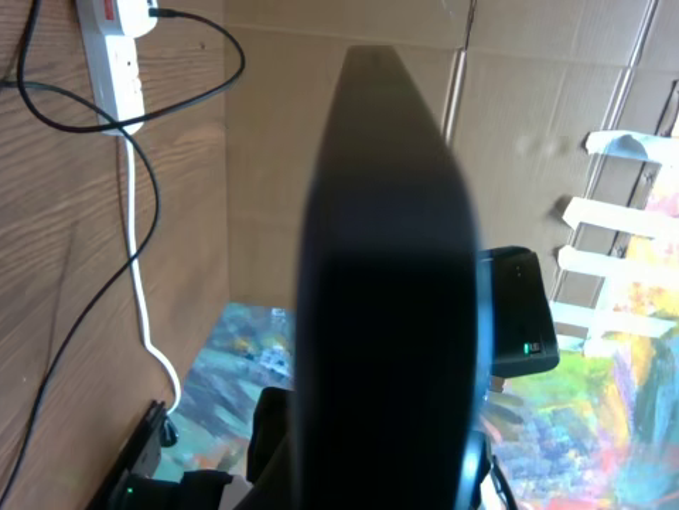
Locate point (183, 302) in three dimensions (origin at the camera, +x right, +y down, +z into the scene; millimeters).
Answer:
(-267, 81, 788)

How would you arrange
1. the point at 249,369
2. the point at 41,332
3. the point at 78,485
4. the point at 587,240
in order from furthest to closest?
1. the point at 249,369
2. the point at 587,240
3. the point at 78,485
4. the point at 41,332

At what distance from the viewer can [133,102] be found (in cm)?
50.4

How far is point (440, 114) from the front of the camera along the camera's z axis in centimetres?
88.1

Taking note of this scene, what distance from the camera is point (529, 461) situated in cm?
125.9

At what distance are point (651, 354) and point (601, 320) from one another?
0.17m

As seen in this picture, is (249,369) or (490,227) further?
(249,369)

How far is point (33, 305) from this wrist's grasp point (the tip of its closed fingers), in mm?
423

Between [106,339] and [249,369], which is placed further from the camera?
[249,369]

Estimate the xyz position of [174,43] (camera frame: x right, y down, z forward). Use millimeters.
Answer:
(-231, -297, 643)

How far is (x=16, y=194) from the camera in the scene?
379mm

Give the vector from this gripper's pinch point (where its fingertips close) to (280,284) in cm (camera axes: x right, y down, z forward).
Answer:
(-13.6, 3.3, 97.7)

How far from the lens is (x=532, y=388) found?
1154 millimetres

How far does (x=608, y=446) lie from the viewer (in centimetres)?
121.6

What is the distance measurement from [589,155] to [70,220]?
887 mm

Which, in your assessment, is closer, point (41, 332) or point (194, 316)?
point (41, 332)

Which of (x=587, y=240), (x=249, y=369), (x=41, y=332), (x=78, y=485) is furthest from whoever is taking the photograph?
(x=249, y=369)

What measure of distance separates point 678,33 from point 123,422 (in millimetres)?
1085

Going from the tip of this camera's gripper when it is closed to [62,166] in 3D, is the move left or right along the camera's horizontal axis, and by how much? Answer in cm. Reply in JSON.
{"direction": "left", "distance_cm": 26.2}

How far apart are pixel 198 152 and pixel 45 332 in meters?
0.43

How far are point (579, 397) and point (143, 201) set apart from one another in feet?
3.65

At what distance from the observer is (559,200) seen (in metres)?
0.94

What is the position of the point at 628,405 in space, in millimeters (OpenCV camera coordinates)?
(736, 383, 1153)

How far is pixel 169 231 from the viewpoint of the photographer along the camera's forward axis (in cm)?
69.8

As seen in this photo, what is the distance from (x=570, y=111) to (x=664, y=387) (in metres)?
0.75

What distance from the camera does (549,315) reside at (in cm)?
22.7

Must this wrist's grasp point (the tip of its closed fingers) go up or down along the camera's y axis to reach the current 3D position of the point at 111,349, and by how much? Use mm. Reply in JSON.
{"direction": "down", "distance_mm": 81}
